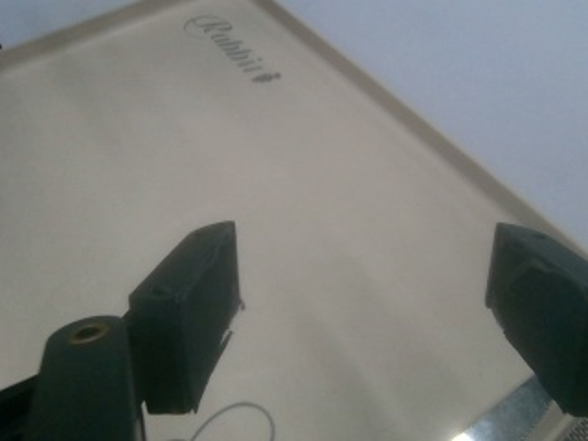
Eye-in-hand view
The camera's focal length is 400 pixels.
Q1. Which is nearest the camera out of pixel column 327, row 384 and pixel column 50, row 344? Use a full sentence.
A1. Checking pixel column 327, row 384 against pixel column 50, row 344, the one with less depth is pixel column 50, row 344.

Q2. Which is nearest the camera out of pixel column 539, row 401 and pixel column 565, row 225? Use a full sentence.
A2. Checking pixel column 539, row 401 against pixel column 565, row 225, the one with less depth is pixel column 539, row 401.

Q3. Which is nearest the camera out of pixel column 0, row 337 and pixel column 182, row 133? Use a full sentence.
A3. Checking pixel column 0, row 337 against pixel column 182, row 133, the one with less depth is pixel column 0, row 337.

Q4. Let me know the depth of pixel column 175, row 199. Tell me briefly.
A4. The scene depth at pixel column 175, row 199 is 0.229 metres.

